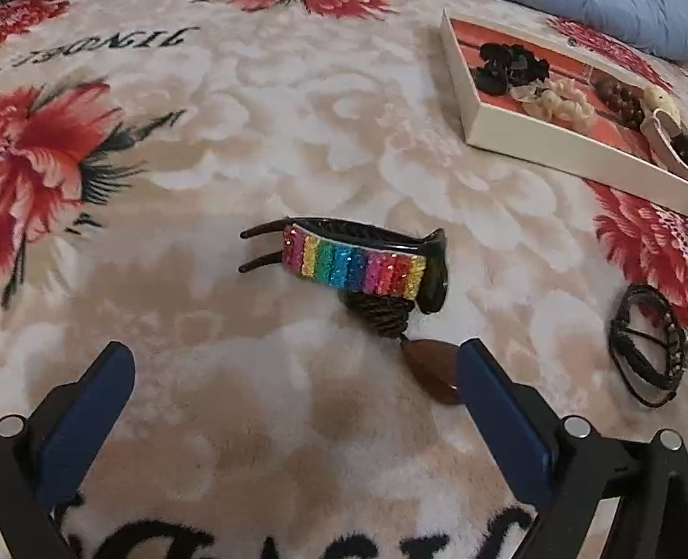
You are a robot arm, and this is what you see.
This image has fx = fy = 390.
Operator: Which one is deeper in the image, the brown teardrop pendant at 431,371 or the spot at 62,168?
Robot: the spot at 62,168
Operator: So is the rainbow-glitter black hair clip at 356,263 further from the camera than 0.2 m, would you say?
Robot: nope
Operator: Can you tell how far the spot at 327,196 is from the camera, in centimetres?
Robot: approx. 20.7 cm
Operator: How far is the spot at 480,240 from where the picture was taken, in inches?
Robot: approx. 7.9 in
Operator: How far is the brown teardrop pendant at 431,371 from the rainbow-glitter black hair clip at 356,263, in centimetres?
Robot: approx. 5.3 cm
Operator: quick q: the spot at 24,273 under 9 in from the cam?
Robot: yep
